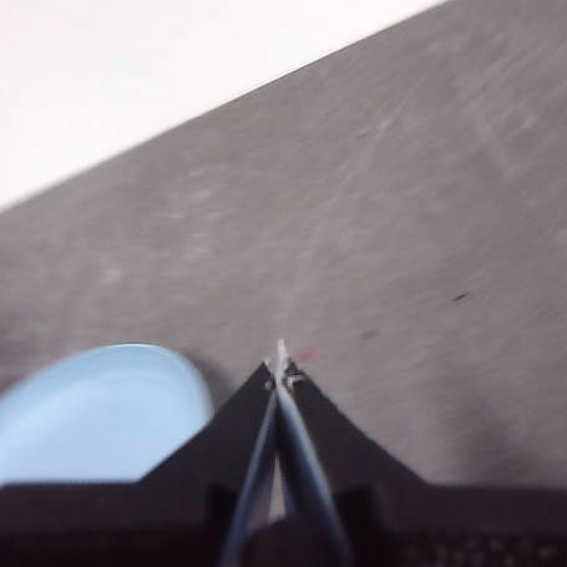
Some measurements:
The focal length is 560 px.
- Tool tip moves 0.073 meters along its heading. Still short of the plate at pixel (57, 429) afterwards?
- yes
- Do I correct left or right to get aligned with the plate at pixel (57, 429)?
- left
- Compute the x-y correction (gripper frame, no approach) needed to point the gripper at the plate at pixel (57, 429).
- 0.133 meters to the left and 0.143 meters down
